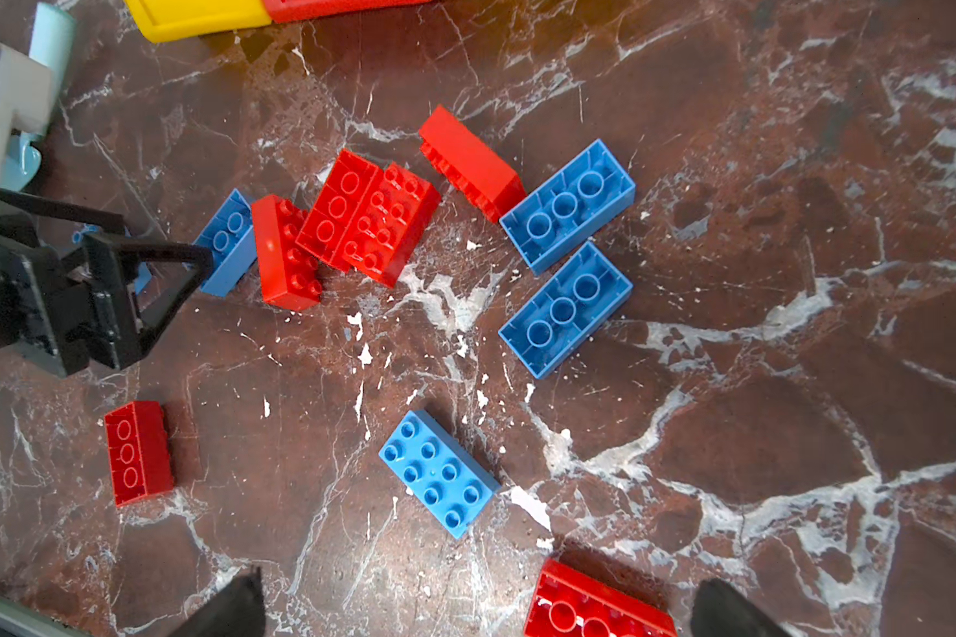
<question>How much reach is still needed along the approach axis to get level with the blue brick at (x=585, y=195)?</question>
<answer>approximately 6.9 inches</answer>
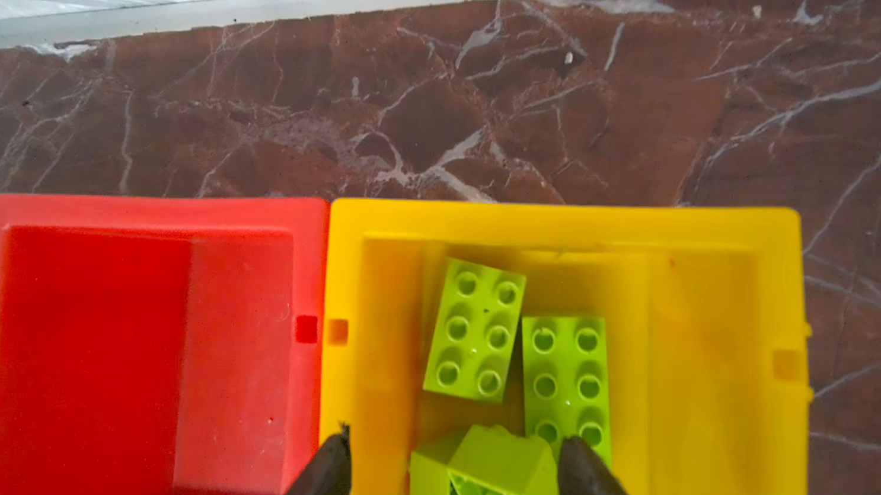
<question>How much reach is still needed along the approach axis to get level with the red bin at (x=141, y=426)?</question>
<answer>approximately 2.3 inches</answer>
